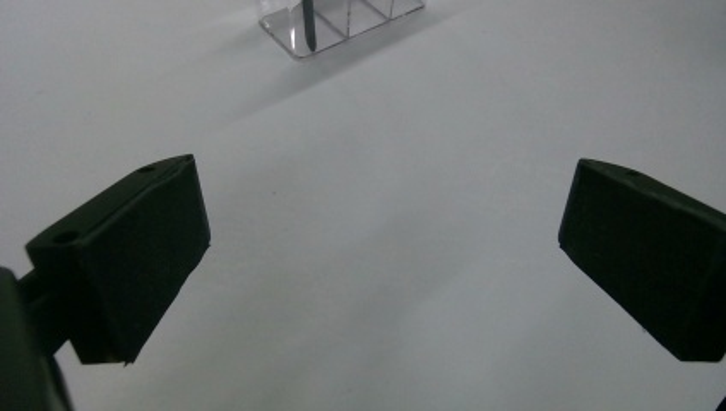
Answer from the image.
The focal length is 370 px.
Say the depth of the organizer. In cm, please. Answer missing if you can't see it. 25.6 cm
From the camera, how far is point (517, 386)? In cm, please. 16.4 cm
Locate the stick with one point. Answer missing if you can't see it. (307, 24)
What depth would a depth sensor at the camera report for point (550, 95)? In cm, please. 26.4 cm
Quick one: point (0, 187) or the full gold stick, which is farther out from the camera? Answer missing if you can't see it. missing
